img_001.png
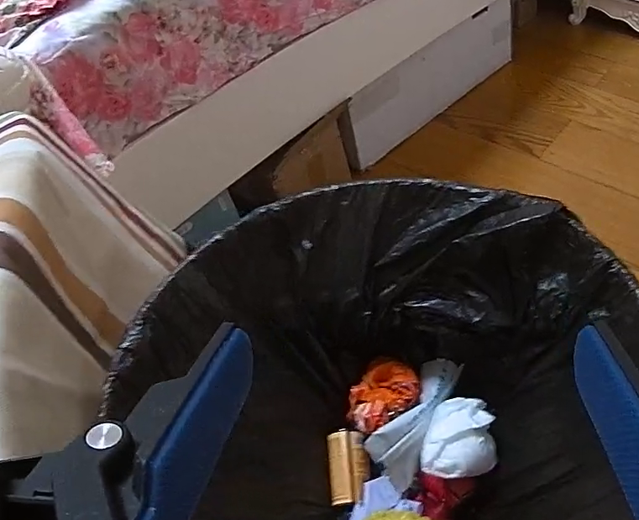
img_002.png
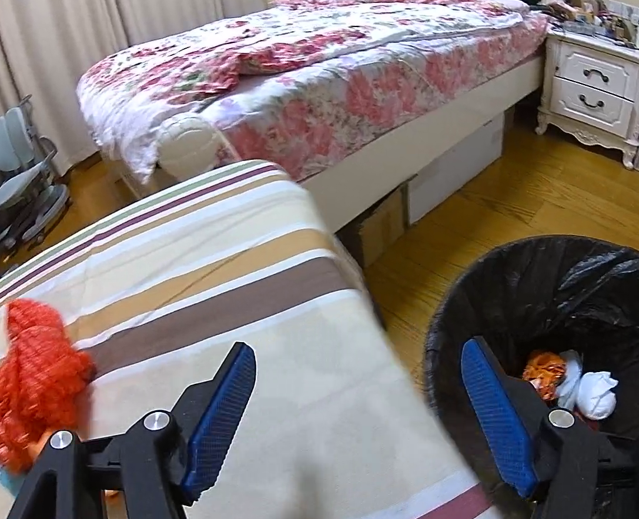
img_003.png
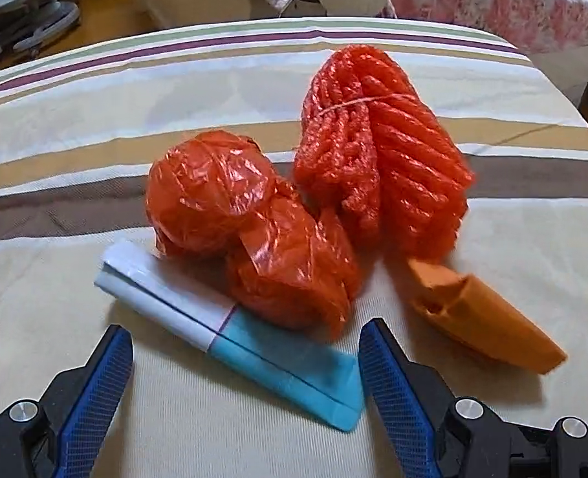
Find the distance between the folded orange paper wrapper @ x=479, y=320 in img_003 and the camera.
4.0 inches
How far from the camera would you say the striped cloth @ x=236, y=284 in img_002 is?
8.3 inches
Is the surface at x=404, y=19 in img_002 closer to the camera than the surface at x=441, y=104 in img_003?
no
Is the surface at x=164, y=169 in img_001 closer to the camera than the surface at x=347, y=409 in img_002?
no
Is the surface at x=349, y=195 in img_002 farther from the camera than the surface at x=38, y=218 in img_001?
yes
